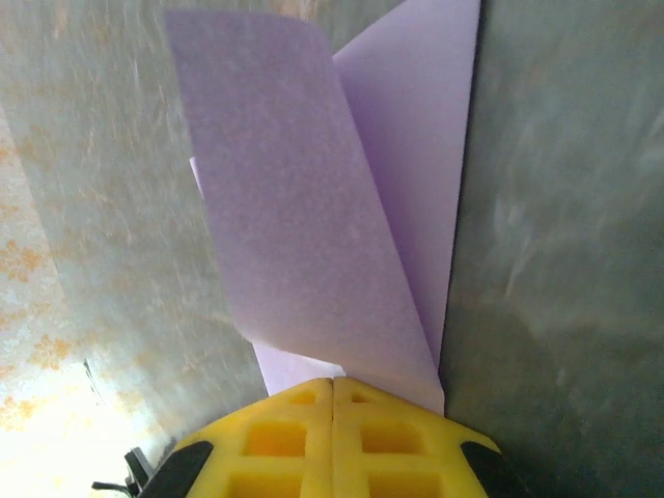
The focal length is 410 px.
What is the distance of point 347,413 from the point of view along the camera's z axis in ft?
0.239

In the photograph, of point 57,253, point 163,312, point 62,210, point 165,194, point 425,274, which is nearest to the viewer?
point 425,274

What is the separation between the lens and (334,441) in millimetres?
64

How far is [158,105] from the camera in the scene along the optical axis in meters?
0.125

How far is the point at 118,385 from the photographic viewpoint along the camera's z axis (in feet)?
1.271

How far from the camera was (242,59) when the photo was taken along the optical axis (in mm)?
55

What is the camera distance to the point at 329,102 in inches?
2.20

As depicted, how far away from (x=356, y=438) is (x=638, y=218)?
0.164ft

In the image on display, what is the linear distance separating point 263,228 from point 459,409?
4.4 centimetres

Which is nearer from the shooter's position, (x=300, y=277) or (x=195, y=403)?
(x=300, y=277)

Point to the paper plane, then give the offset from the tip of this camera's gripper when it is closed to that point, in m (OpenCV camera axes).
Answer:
(300, 239), offset (-0.006, -0.036, -0.033)

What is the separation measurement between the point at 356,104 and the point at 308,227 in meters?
0.021

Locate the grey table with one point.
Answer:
(560, 259)

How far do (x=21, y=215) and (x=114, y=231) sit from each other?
0.427 metres

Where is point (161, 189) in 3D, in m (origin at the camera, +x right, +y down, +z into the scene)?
(-0.062, -0.020, 0.144)

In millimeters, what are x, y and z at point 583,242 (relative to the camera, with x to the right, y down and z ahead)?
(28, 0, 46)

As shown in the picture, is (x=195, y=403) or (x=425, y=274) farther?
(x=195, y=403)

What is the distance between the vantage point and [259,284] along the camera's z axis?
6.5cm

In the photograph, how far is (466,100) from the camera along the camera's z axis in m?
0.051
